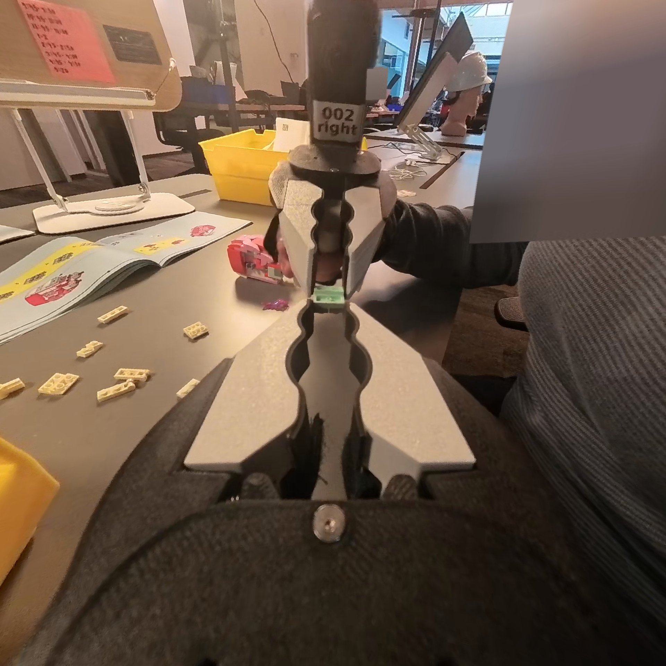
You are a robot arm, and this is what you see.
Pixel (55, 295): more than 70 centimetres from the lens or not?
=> No
